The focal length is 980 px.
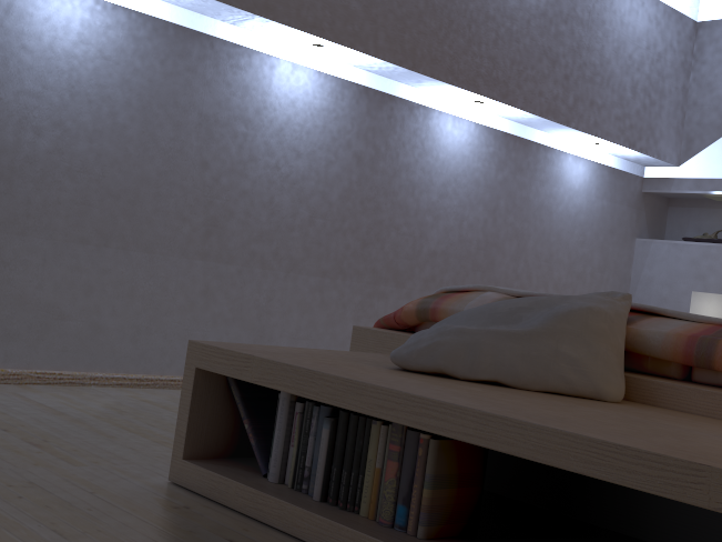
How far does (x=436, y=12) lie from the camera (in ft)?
13.5

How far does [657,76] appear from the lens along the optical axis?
521 cm

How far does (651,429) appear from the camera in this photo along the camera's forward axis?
155 centimetres

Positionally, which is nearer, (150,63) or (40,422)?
(40,422)

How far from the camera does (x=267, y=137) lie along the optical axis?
3.87 m

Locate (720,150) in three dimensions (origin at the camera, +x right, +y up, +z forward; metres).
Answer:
(1.96, 0.66, 5.24)

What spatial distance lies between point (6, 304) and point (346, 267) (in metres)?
1.42

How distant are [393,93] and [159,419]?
1.93 metres

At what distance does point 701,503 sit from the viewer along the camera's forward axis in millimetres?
1216

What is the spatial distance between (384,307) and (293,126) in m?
0.92

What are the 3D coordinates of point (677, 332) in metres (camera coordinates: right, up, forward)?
(0.68, -0.13, 2.09)

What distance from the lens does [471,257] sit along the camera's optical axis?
15.4ft

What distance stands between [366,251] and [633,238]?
2.03 meters

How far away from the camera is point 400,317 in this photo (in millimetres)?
2710

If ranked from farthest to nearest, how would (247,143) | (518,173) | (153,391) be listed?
(518,173) > (247,143) > (153,391)

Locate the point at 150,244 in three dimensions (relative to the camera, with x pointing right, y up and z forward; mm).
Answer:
(-751, 94, 3581)

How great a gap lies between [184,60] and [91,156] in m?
0.50

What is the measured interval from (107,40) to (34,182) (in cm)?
55

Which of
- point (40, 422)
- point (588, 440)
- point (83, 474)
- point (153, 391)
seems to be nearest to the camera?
point (588, 440)

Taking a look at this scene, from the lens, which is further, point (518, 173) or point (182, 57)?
point (518, 173)

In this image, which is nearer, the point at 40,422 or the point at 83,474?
the point at 83,474

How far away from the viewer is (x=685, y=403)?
1.94 metres

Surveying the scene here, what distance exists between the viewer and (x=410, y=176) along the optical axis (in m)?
4.38
